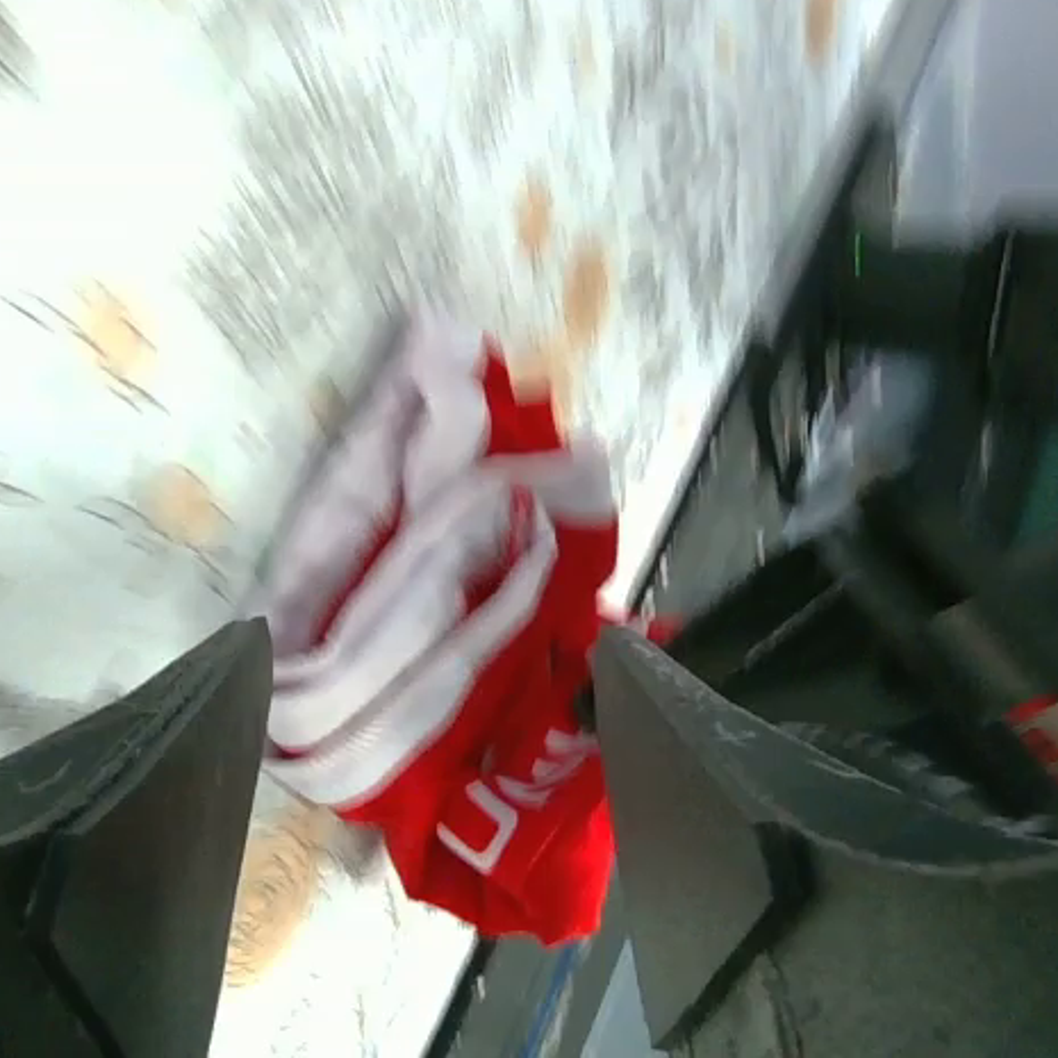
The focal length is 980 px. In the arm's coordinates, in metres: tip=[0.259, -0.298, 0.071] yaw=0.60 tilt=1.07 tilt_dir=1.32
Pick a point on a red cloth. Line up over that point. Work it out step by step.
Red cloth: pixel (440, 569)
Spot straight below the gripper: (179, 574)
Offset right in the picture ≈ 0.056 m
Offset up in the picture ≈ -0.009 m
Picture right, in the arm's axes = (cos(yaw), sin(yaw)) = (cos(0.60), sin(0.60)) = (0.825, 0.565)
Picture up, in the arm's axes = (-sin(yaw), cos(yaw)) = (-0.565, 0.825)
Move = offset right × picture right + offset up × picture up = 0.056 × (0.825, 0.565) + (-0.009) × (-0.565, 0.825) = (0.051, 0.024) m
New position = tip + move = (0.259, -0.298) + (0.051, 0.024) = (0.310, -0.274) m
Distance to move = √(0.051² + 0.024²) = 0.056 m
Lined up before moving (within 0.02 m)? 0.056 ≥ 0.02, so no
